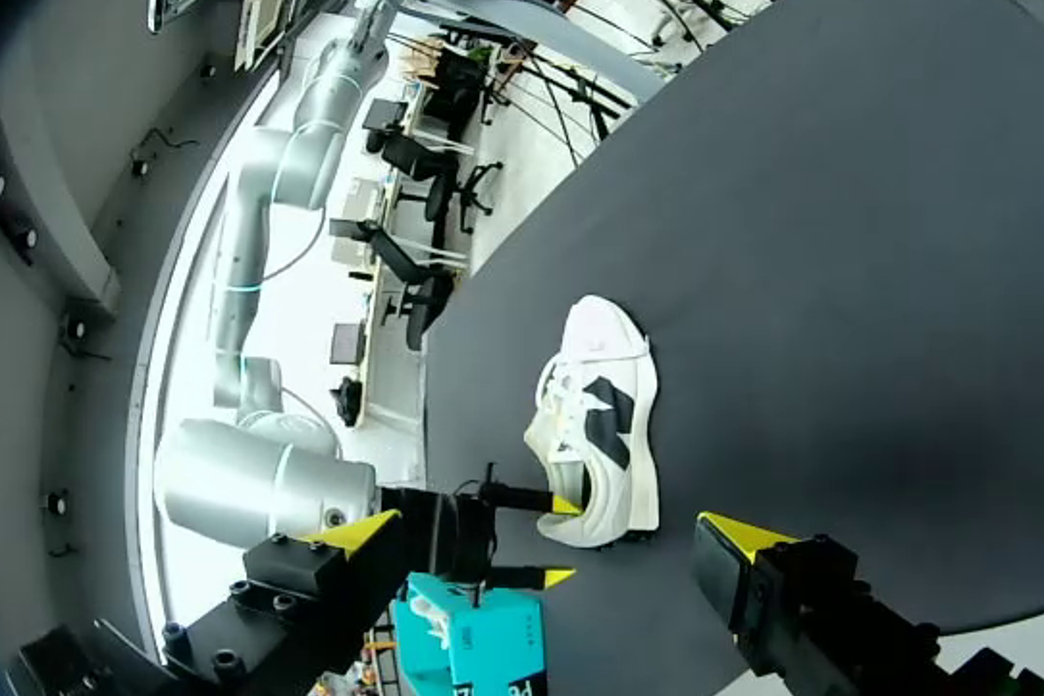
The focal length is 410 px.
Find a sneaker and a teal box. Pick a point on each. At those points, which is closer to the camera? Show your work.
Sneaker: at (586, 434), depth ≈ 40.3 cm
Teal box: at (480, 685), depth ≈ 46.3 cm
Depths: 40.3 < 46.3
Answer: sneaker
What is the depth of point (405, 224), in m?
3.786
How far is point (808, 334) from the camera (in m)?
0.297
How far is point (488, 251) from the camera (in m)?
2.932
